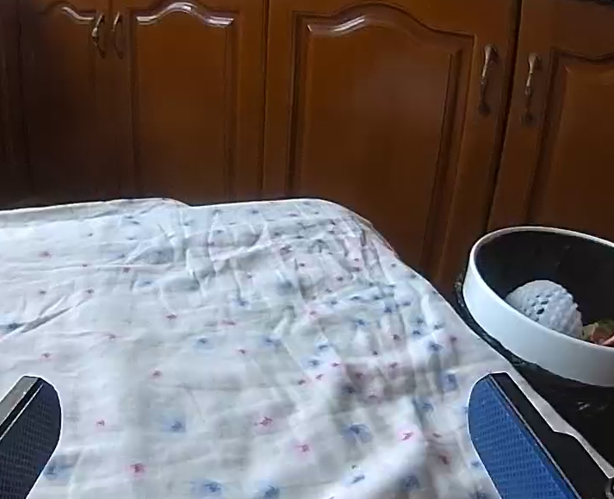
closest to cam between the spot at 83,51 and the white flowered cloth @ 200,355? The white flowered cloth @ 200,355.
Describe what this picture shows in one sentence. A gripper's two blue-padded fingers reach over a surface covered with a white cloth dotted with small pink and blue marks, with a white-rimmed bin to the right and brown cabinets behind.
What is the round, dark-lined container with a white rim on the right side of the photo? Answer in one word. Bin
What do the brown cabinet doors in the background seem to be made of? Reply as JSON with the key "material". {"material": "wood"}
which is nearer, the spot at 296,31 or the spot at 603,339 The spot at 603,339.
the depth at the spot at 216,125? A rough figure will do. 43 inches.
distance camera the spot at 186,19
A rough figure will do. 40 inches.
